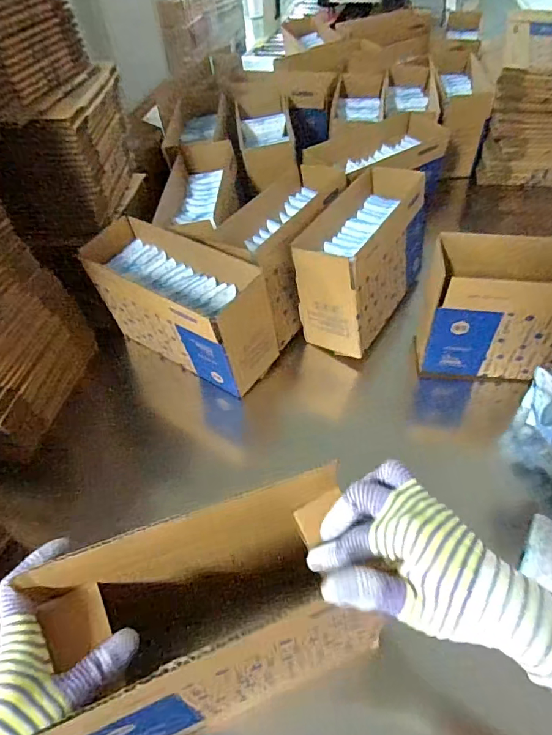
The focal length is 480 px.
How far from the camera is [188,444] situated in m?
0.823

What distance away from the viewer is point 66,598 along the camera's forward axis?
34.3 cm

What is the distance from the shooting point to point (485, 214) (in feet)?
3.469

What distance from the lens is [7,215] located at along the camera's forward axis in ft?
1.786

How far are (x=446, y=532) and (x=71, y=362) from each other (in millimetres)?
548

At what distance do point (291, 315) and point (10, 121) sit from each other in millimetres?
407

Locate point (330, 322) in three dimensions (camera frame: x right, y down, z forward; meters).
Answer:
(0.076, -0.063, 0.664)

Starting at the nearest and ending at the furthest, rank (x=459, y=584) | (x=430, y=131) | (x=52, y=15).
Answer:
(x=459, y=584), (x=52, y=15), (x=430, y=131)

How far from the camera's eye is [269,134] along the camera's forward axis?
91.3 centimetres

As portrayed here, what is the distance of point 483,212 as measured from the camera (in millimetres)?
1056

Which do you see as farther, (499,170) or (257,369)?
(499,170)

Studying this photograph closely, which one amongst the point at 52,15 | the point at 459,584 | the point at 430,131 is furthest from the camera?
the point at 430,131

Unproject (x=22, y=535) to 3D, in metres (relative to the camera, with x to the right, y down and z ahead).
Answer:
(-0.292, 0.193, 0.548)

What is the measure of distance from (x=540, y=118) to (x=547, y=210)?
0.202 meters

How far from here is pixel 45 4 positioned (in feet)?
1.826

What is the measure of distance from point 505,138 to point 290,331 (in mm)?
628

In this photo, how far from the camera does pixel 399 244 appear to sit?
27.15 inches

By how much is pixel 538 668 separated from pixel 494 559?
2.38 inches

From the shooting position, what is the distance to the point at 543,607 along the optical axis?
28.3 centimetres

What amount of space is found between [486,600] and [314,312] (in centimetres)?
44.7

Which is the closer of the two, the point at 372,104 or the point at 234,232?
the point at 234,232

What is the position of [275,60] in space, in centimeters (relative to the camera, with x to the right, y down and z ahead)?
(-0.1, -68.0, 105.2)

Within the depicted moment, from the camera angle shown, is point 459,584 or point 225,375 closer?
point 459,584
